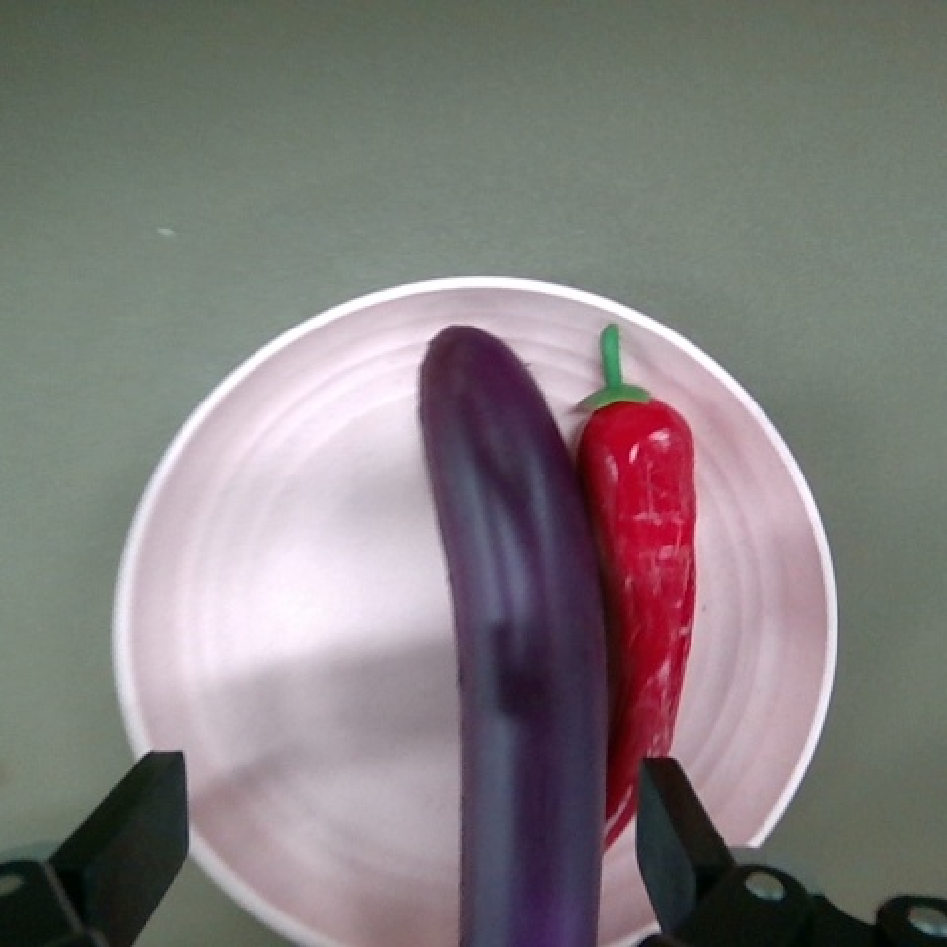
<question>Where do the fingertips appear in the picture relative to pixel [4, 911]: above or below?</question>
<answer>Above</answer>
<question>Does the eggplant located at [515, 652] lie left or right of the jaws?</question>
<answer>Right</answer>
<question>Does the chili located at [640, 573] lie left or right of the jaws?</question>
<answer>Right</answer>
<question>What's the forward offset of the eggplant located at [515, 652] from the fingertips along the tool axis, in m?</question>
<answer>Approximately 0.018 metres</answer>
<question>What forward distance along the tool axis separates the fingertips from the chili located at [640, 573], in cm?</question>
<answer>Approximately 3.7 centimetres</answer>
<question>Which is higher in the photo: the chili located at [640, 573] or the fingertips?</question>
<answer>The chili located at [640, 573]</answer>
